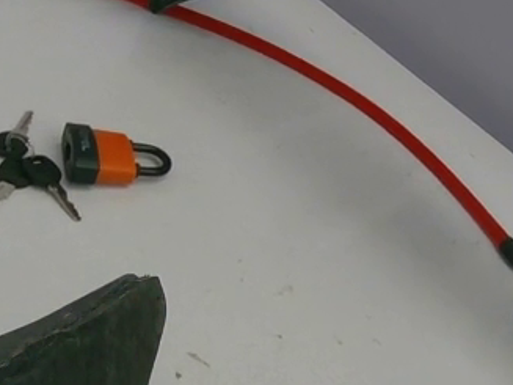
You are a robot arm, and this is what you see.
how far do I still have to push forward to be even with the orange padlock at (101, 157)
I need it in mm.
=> 203 mm
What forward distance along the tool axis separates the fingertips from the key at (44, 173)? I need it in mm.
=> 187 mm
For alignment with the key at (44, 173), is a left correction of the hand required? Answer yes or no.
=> yes
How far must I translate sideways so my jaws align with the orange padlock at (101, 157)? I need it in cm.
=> left 15.7 cm
